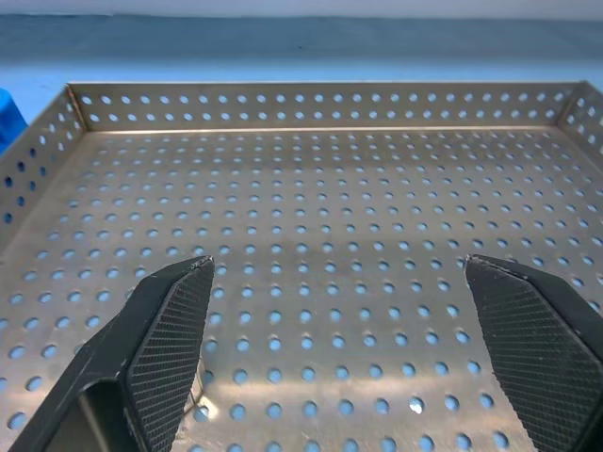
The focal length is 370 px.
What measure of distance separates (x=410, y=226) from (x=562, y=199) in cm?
12.5

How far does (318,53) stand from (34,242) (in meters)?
0.37

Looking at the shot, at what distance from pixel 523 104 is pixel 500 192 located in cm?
11.4

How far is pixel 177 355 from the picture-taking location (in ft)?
0.24

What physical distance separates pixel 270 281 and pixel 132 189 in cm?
13.9

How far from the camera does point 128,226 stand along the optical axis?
0.26m

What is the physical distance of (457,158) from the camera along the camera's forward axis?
1.029 feet

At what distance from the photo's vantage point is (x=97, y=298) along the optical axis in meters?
0.22

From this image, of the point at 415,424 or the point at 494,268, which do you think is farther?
the point at 415,424

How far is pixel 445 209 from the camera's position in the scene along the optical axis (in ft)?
0.89

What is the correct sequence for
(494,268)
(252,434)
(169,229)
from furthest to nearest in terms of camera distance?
1. (169,229)
2. (252,434)
3. (494,268)

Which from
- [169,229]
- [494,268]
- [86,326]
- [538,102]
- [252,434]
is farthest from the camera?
[538,102]

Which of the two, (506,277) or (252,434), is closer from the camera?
(506,277)

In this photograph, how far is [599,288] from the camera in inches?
8.77

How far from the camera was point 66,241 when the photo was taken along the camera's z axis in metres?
0.25

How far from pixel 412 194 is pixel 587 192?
134 millimetres

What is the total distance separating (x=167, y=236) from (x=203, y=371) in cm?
10.0

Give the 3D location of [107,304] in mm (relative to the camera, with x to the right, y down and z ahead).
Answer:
(-107, 46, 213)

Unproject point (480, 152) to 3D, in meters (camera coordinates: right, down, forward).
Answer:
(0.159, -0.063, 0.320)

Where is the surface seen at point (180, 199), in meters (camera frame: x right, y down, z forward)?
(-0.085, -0.019, 0.277)

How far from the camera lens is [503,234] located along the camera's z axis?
25.3 cm

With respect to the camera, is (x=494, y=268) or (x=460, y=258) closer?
(x=494, y=268)

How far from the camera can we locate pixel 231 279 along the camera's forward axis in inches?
8.90
